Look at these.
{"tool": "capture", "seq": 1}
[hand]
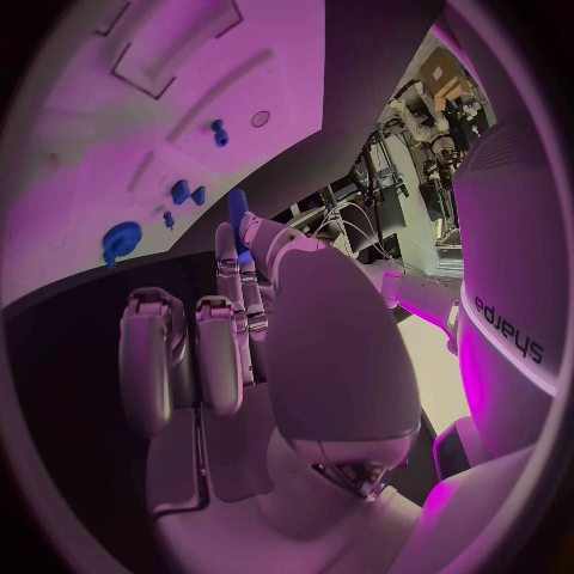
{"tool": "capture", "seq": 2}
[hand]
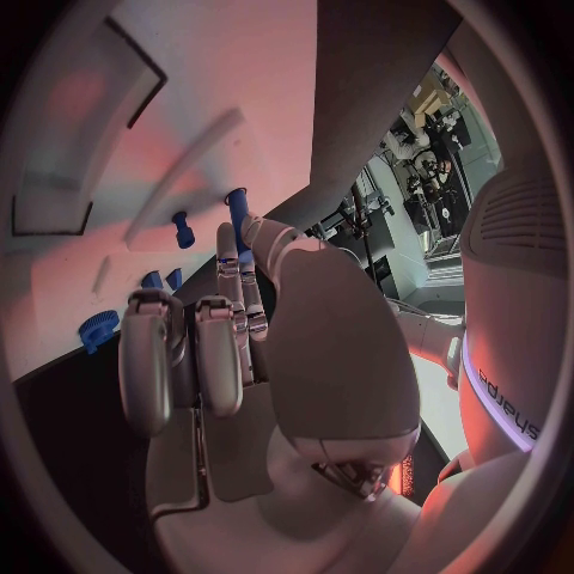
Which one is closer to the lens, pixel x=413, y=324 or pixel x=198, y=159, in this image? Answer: pixel x=198, y=159
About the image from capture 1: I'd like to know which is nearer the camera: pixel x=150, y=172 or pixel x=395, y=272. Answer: pixel x=150, y=172
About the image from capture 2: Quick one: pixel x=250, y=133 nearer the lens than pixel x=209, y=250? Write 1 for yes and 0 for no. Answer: 1
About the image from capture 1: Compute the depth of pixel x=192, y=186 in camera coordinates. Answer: ~183 millimeters
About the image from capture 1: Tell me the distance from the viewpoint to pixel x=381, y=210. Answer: ~1249 millimeters
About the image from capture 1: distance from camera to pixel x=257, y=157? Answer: ~216 millimeters
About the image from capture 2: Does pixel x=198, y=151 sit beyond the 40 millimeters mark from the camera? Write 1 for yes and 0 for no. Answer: 1
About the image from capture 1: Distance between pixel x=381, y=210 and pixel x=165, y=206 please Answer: ~1583 millimeters
